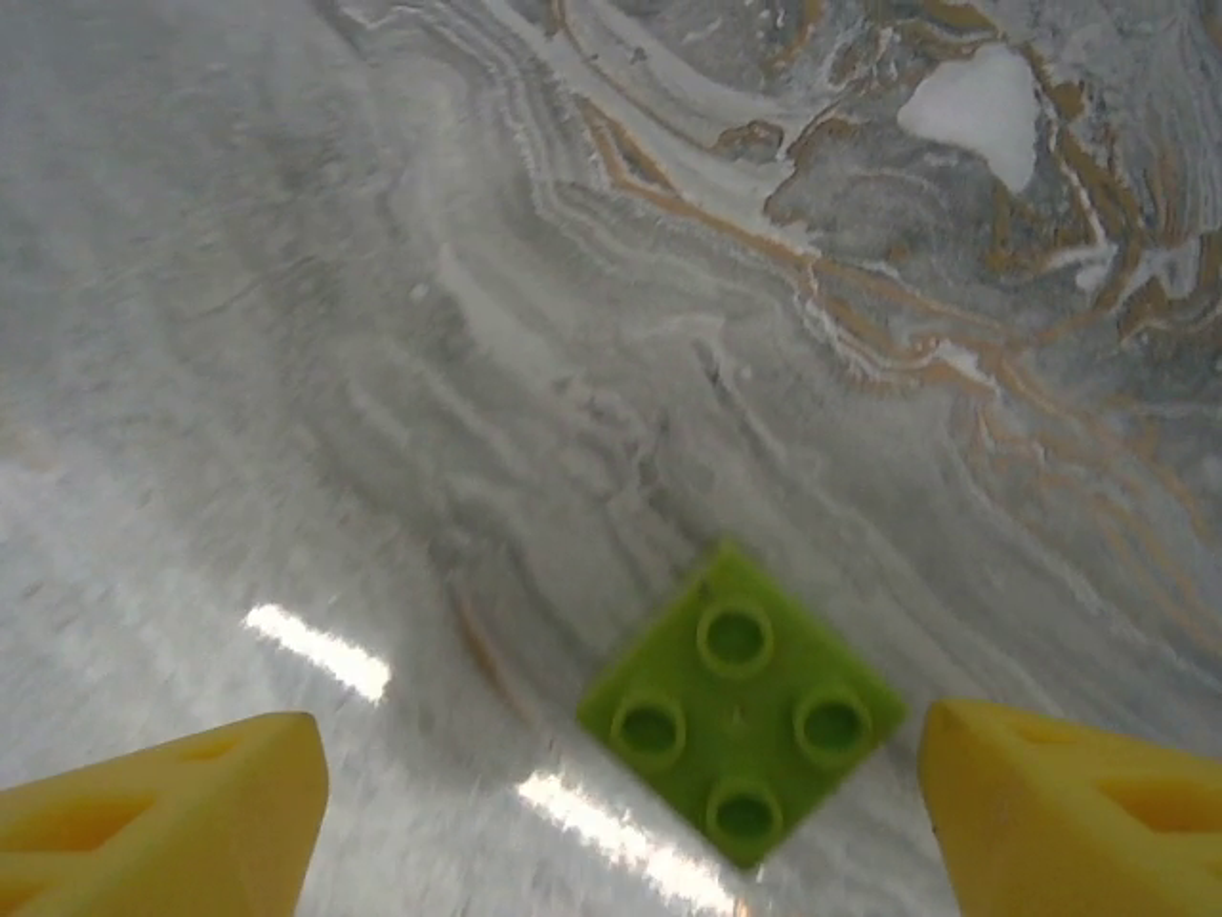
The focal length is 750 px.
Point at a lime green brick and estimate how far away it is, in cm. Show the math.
Pixel: (739, 707)
Edge pixels: (651, 627), (829, 792)
Size in pixels = √((829 − 651)² + (792 − 627)²) = 243 px
Physical size ≈ 3.1 cm
Distance = focal length × physical size / size in pixels = 750 × 3.1 / 243 = 9.6 cm
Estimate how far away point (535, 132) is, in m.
0.117
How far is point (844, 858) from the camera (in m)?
0.115
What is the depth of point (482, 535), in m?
0.119
